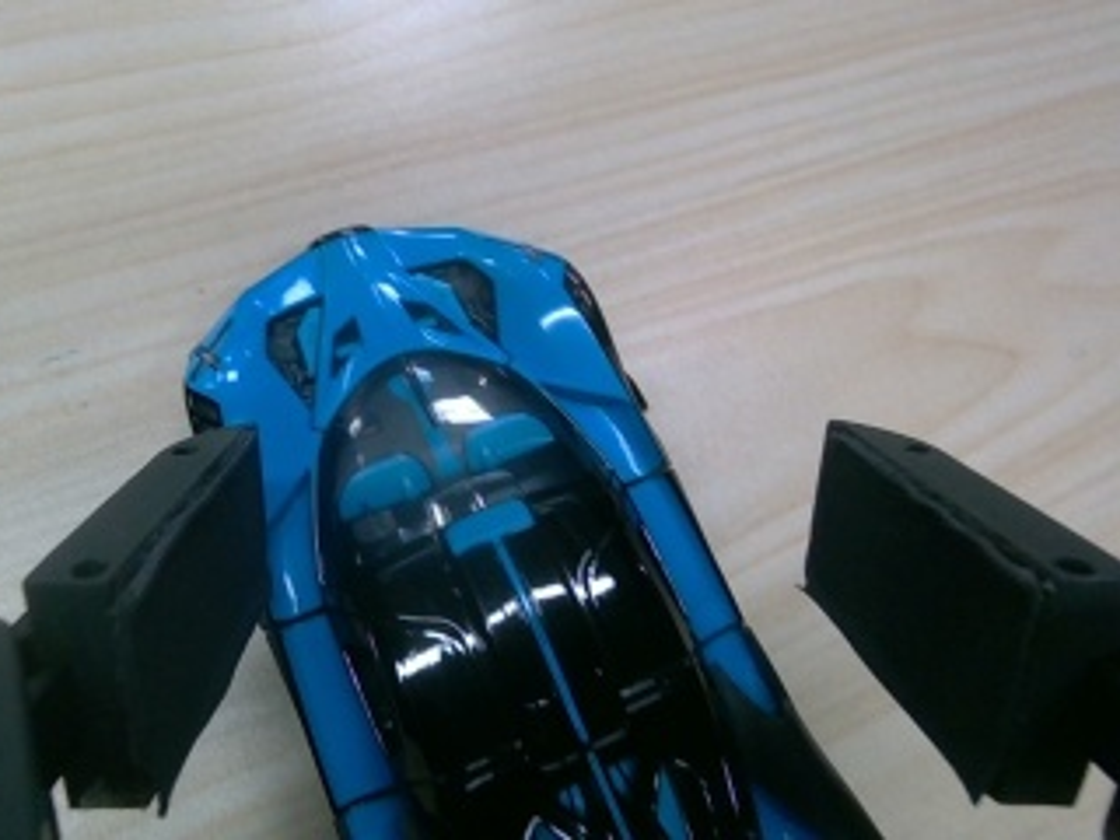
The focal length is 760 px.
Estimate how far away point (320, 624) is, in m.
0.100
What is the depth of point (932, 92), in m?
0.183
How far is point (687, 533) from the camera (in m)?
0.111
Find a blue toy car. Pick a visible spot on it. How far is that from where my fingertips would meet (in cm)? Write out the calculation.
Where the fingertips would meet: pixel (531, 470), depth ≈ 11.4 cm
Blue toy car: pixel (540, 694), depth ≈ 8.1 cm
Ahead = object depth − fingertip depth = 8.1 − 11.4 = -3.3 cm
Right of the fingertips ≈ -0.2 cm
Down from the fingertips ≈ 2.2 cm
Straight-line distance = √(ahead² + right² + down²) = √((-3.3)² + (-0.2)² + 2.2²) = 4.0 cm
